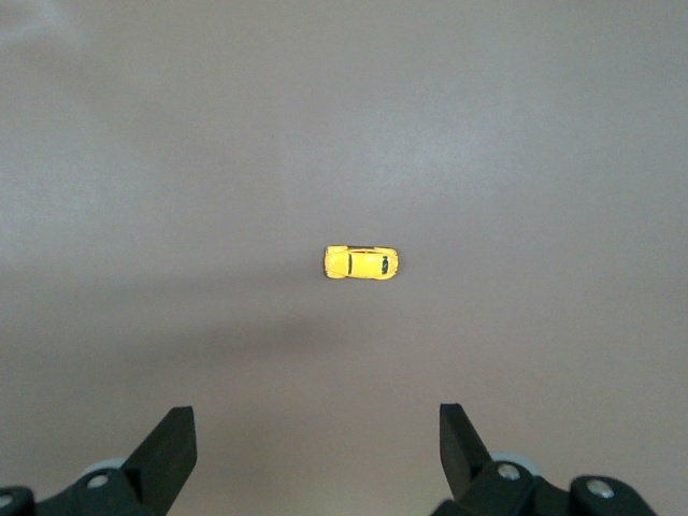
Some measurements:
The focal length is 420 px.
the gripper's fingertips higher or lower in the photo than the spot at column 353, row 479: Higher
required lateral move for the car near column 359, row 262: Right
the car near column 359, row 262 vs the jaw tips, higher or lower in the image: Higher
